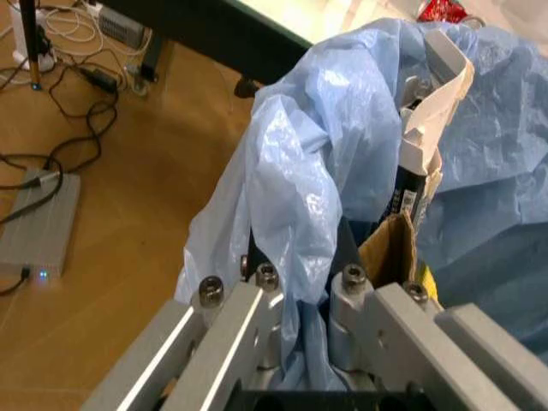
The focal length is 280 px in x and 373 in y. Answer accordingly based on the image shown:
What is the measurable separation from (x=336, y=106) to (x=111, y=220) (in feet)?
3.16

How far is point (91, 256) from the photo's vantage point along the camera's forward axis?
81.6 cm

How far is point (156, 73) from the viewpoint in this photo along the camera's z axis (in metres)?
1.18

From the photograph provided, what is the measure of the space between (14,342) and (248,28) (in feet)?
2.67

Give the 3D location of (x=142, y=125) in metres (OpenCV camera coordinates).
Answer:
(-0.541, -0.252, 1.155)

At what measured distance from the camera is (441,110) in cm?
12.8

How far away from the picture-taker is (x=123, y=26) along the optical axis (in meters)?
1.32

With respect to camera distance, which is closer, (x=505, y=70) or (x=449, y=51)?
(x=449, y=51)

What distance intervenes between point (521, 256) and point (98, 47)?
1547mm

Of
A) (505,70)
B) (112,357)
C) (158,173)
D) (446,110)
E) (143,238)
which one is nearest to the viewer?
(446,110)

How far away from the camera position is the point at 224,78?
1.60m

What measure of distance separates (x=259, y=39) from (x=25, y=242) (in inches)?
32.79

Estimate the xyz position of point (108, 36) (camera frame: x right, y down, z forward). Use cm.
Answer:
(-78.8, -61.2, 132.5)

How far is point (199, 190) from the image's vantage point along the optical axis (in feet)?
3.67

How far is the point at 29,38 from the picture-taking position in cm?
89.6

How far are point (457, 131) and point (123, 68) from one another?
4.617 feet

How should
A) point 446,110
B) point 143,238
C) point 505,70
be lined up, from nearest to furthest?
point 446,110
point 505,70
point 143,238

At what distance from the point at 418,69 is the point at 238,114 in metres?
1.42

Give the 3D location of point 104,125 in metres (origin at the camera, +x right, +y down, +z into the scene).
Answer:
(-0.648, -0.234, 1.068)

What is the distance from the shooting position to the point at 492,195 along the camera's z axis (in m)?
0.17

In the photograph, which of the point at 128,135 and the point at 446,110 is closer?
the point at 446,110

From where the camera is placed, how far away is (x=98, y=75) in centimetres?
115.4

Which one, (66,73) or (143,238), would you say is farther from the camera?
(66,73)
